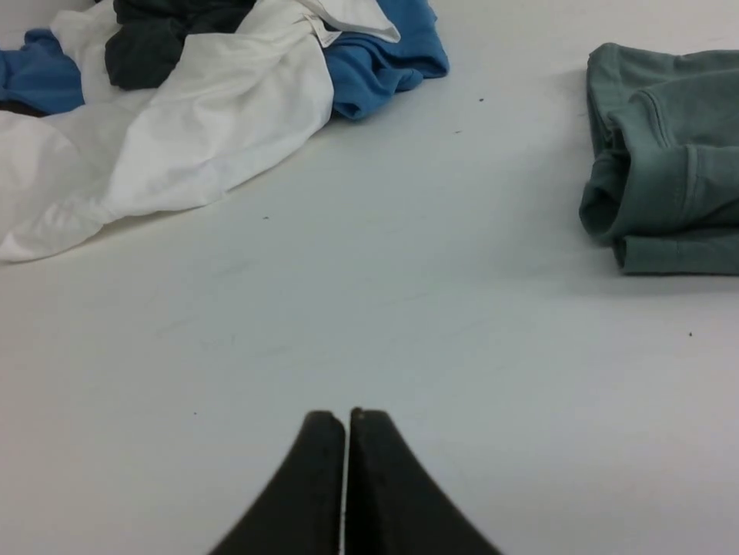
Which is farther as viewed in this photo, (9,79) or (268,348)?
(9,79)

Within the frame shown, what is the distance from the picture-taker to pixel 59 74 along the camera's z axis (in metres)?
0.571

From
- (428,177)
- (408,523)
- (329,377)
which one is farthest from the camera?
(428,177)

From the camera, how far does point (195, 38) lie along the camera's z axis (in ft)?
1.503

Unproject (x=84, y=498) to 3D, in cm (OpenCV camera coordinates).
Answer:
(-11.4, 8.9, 27.3)

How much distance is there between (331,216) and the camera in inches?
16.09

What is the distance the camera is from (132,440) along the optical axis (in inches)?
11.56

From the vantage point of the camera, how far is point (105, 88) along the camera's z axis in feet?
1.706

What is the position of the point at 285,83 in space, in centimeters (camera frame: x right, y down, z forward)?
(-5.8, -13.3, 47.8)

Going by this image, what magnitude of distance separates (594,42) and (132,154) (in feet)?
1.169

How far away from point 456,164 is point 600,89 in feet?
0.363

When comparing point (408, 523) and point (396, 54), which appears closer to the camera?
point (408, 523)

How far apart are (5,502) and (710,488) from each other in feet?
0.878

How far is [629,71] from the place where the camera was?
0.476 metres

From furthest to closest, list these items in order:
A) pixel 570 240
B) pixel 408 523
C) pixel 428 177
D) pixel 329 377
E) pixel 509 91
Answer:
pixel 509 91
pixel 428 177
pixel 570 240
pixel 329 377
pixel 408 523

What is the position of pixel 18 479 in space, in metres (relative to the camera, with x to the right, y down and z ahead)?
(-0.147, 0.085, 0.285)

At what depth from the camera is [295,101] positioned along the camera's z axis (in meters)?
0.476

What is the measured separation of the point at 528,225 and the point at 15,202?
0.328 meters

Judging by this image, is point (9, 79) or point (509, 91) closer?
point (509, 91)

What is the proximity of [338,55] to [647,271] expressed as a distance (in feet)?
0.907

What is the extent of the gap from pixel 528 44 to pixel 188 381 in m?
0.395

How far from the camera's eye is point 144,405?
309mm

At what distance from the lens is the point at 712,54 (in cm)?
47.8
